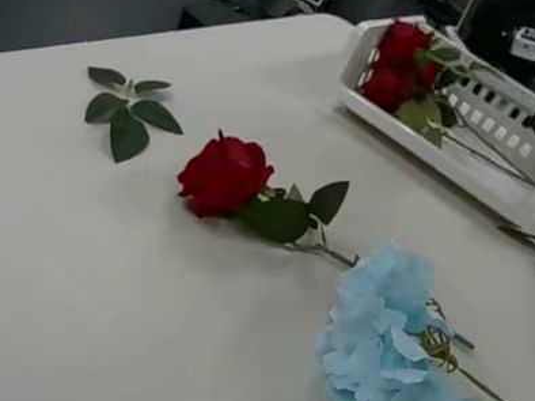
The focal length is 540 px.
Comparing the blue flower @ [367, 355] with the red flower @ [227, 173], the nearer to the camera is the blue flower.
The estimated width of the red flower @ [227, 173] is 81 mm.
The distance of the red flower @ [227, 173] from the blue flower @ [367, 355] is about 185 mm.
